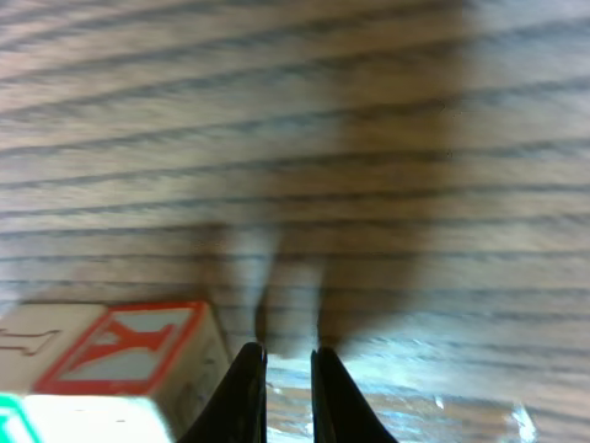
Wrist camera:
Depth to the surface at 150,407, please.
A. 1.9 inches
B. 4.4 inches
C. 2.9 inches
C
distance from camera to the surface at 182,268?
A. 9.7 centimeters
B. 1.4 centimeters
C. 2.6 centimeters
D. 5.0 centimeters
A
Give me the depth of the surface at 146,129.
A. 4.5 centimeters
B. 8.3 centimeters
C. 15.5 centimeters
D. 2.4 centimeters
B
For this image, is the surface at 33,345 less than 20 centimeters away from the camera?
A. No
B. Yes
B
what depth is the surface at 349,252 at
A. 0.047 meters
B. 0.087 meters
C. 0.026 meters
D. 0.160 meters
B
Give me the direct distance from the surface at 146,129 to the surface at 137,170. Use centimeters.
1.0 centimeters
